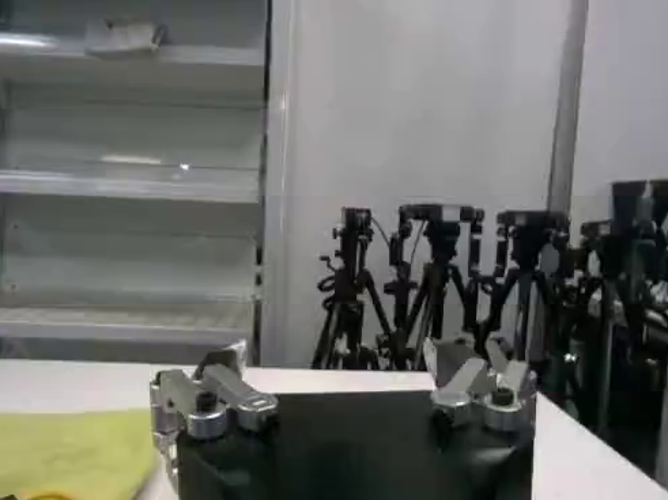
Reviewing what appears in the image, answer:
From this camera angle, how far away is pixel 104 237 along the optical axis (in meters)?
1.470

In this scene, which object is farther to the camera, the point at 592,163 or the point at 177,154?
the point at 592,163

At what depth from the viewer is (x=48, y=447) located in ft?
1.384

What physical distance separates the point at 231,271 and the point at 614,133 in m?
1.549

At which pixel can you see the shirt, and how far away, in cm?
[25, 455], 41.0 cm

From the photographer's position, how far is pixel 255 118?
1.526 m

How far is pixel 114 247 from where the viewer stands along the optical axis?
1.475 metres

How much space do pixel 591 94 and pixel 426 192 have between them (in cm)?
74.6

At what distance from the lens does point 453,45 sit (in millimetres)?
1701

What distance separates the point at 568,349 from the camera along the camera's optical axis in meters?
1.210

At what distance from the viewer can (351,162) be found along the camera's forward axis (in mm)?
1692

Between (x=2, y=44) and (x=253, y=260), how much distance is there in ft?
2.877

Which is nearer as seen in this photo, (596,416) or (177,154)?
(596,416)

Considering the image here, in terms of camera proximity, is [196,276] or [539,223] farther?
[196,276]

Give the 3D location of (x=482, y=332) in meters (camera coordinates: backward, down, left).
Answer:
(-1.406, 0.257, -0.463)

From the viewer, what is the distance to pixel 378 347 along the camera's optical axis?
1.278 m

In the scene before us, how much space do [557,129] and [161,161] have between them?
147.7 centimetres

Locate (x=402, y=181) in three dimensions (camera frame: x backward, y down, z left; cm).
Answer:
(-171.9, -25.9, -25.7)
